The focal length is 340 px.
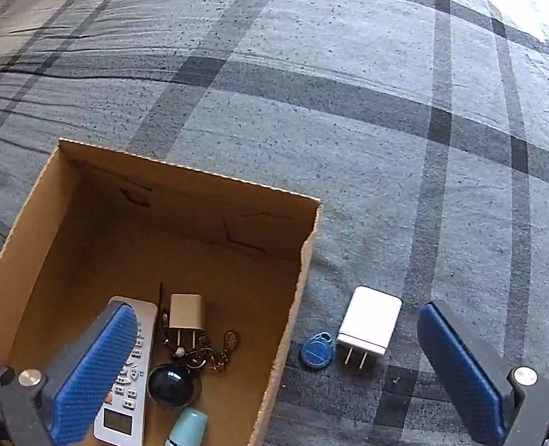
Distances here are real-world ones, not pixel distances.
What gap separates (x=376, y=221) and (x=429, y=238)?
0.056m

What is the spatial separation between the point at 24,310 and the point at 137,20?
1.567ft

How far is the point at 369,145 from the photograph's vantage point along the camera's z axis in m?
0.351

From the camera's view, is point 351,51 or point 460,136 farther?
point 351,51

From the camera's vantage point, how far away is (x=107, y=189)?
0.915 feet

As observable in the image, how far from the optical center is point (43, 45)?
18.35 inches

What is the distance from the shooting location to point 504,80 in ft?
1.292

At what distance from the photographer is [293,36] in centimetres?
42.5

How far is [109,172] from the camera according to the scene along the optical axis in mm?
246

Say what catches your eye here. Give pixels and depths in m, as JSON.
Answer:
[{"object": "bed", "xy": [285, 68], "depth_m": 0.398}, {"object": "white charger", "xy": [368, 327], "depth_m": 0.260}]

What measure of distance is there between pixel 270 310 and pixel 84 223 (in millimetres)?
190

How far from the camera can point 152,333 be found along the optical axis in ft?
0.848

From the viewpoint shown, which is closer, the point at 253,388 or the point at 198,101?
the point at 253,388

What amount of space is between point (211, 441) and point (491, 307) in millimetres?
281

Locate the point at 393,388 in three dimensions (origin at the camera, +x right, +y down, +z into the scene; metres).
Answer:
(0.100, 0.142, 0.255)

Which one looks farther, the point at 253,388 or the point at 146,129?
the point at 146,129

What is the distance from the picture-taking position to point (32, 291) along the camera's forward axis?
0.730ft

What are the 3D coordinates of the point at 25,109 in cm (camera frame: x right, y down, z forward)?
(-38.4, -16.7, 40.2)
